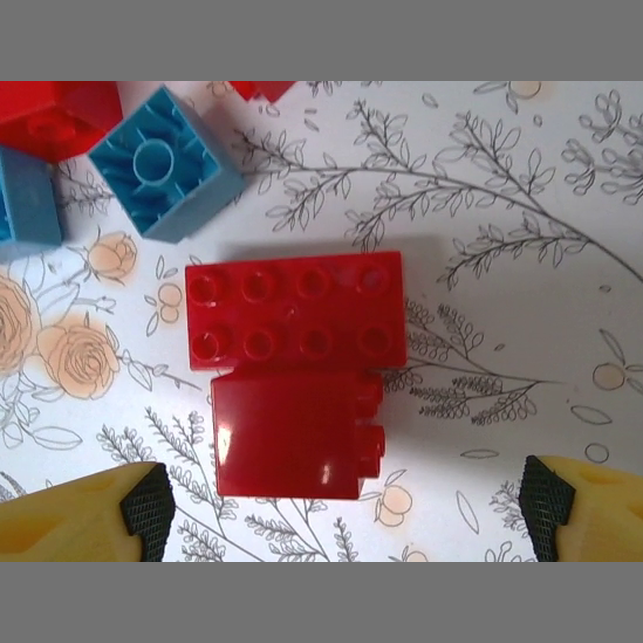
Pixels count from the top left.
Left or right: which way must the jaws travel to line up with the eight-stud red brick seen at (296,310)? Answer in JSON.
{"result": "left"}
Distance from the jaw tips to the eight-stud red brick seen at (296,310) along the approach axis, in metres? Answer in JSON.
{"result_m": 0.047}
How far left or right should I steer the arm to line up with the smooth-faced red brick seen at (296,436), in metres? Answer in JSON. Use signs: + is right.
{"right_m": -0.012}
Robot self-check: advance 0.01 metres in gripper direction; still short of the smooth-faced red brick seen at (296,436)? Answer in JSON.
{"result": true}
